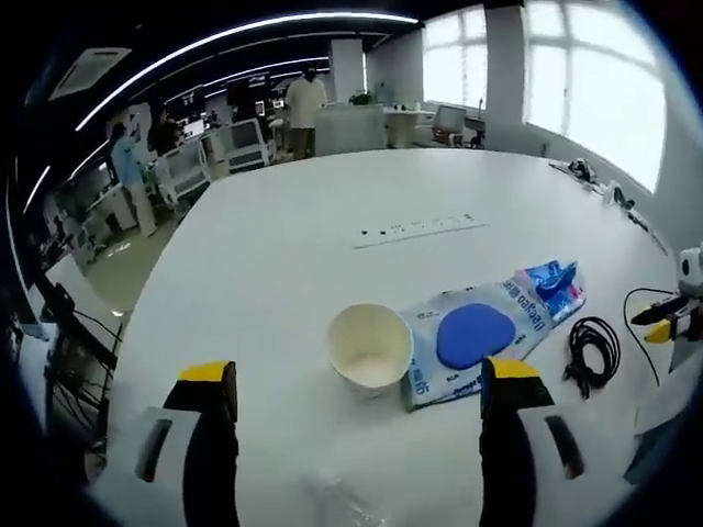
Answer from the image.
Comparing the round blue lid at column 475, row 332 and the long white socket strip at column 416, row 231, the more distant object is the long white socket strip.
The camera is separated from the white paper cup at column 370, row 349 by 22.0 cm.
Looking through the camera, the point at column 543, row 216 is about 45.7 cm away.
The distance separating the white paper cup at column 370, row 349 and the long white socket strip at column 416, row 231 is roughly 25.5 cm.
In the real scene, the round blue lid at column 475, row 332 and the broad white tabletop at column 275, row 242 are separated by 35.7 cm, point to point.
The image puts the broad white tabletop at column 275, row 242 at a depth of 40.9 cm.
